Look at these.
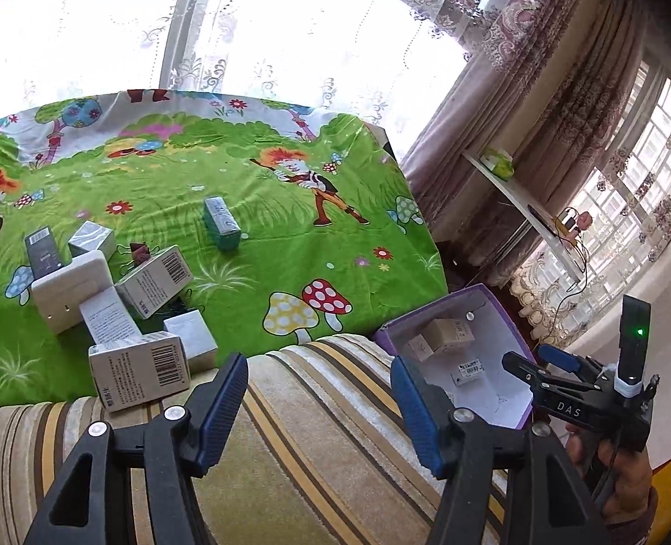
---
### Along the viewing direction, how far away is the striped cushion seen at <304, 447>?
14.2cm

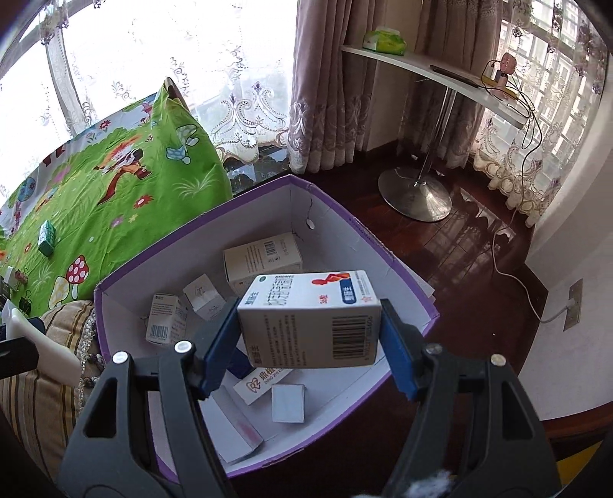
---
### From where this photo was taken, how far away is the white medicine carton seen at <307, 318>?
10.3cm

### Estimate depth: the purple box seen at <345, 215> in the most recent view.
25.9cm

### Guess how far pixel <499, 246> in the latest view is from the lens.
102.0cm

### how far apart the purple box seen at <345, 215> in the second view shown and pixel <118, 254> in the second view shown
28.9cm

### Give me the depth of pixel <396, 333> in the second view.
8.7cm

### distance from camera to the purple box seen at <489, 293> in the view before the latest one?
50.9cm

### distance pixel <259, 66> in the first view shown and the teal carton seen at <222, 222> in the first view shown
56.8cm

